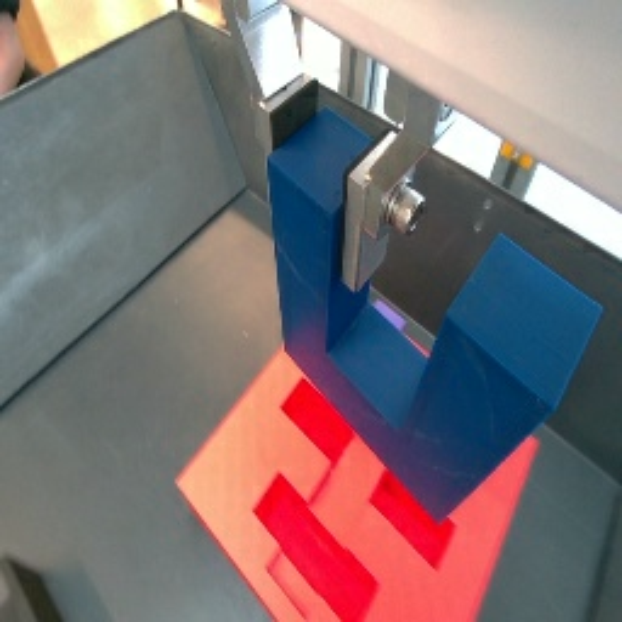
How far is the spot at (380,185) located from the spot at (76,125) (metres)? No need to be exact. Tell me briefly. Somewhere around 0.49m.
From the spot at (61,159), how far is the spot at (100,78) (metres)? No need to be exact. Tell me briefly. 0.10m
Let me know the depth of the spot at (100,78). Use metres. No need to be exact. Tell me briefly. Estimated at 0.48m.
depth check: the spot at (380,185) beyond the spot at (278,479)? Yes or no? No.
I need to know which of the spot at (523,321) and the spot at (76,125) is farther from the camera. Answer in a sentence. The spot at (76,125) is further away.
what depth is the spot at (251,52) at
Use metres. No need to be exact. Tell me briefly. Roughly 0.12m from the viewpoint.
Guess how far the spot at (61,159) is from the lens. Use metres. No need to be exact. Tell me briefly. Roughly 0.45m.
